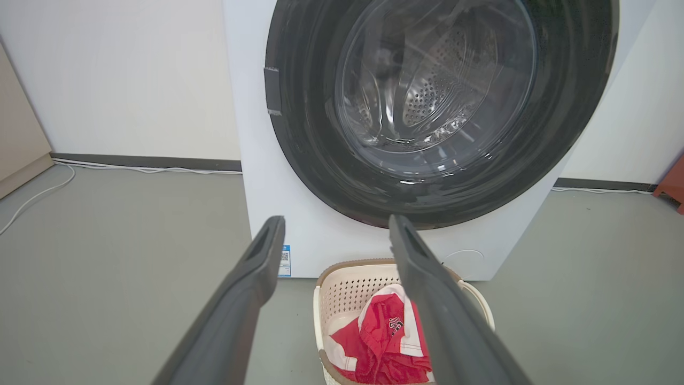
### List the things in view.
A washing machine, a laundry basket, red and white fabric, gripper fingers, a cable, a wall and the floor are in view.

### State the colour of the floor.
The floor is grey.

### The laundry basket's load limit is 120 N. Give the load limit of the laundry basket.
120 N

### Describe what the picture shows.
A two-fingered gripper is positioned above a laundry basket holding red and white fabric, in front of a white front-loading washing machine.

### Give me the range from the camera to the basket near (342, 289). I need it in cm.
58 centimetres, roughly.

